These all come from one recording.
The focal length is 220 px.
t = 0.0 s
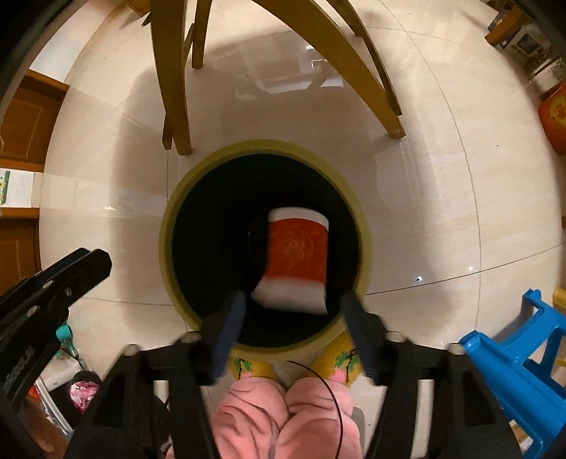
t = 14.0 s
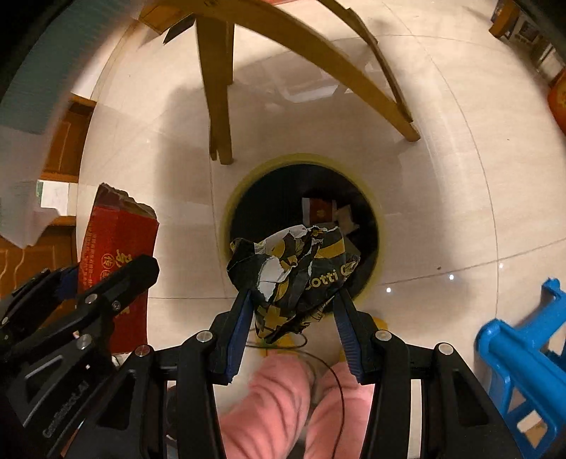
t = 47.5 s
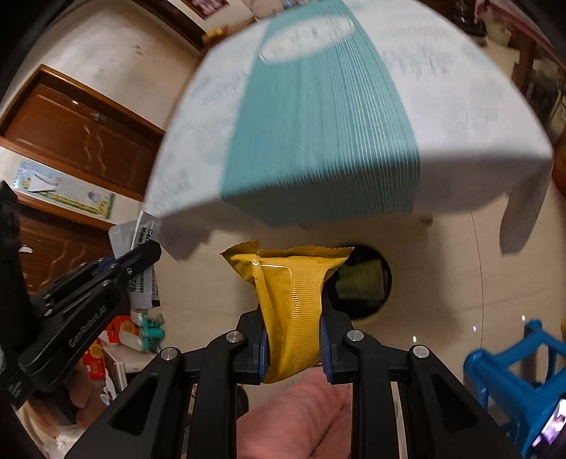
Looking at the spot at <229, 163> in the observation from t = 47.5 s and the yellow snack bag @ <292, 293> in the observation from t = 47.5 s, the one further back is the spot at <229, 163> in the observation from t = 47.5 s.
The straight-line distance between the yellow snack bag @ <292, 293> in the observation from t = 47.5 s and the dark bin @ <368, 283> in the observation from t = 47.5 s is 58.8 cm.
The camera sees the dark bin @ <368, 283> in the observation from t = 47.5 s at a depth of 62.6 cm.
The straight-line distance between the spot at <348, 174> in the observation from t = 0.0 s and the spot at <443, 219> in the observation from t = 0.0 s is 22.1 cm.
